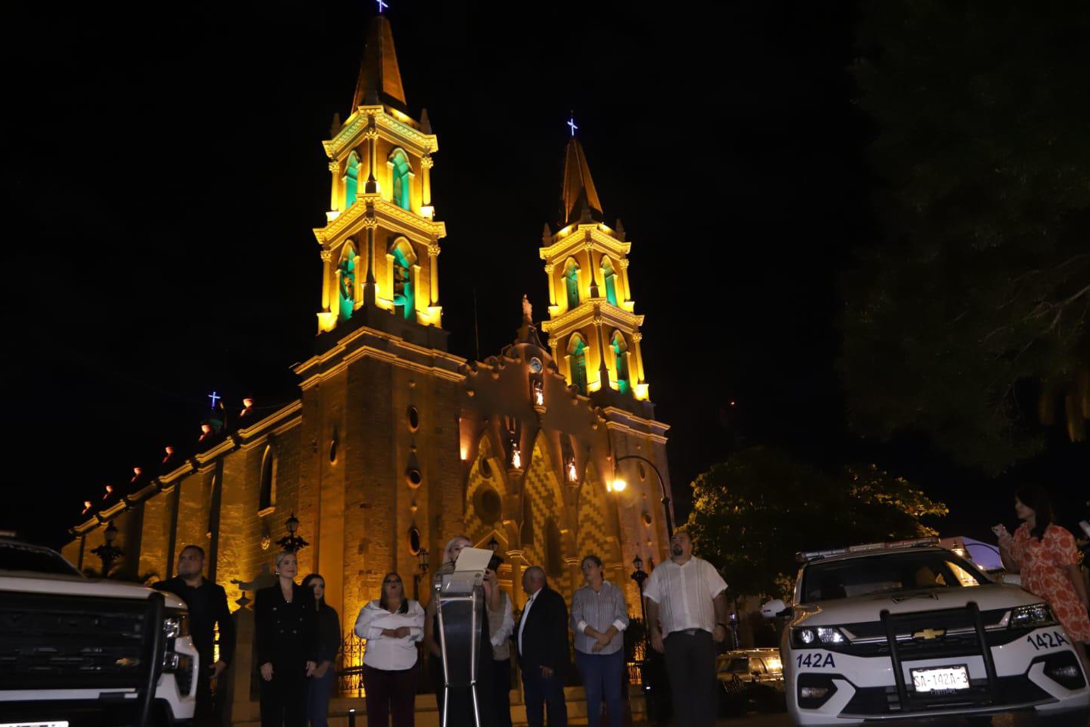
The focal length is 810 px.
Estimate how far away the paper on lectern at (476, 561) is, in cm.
584.4
